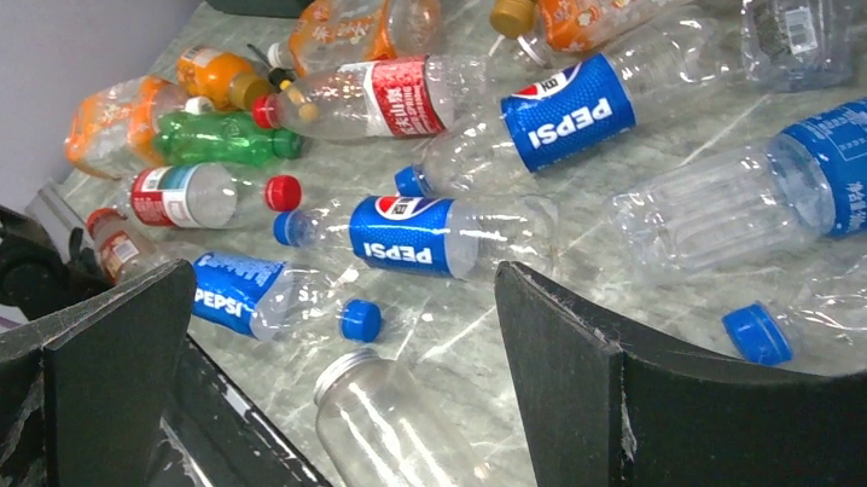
To touch the green bottle at [214, 135] and then the blue cap at [751, 328], should the gripper travel to the left or right?
right
With a gradient filter shading the lower part of the frame, which of the green bottle at [214, 135] or the blue cap at [751, 328] receives heavier shading?
the blue cap
Quick one, camera's view: which side of the blue cap at [751, 328] is farther from the gripper, right or left?
right
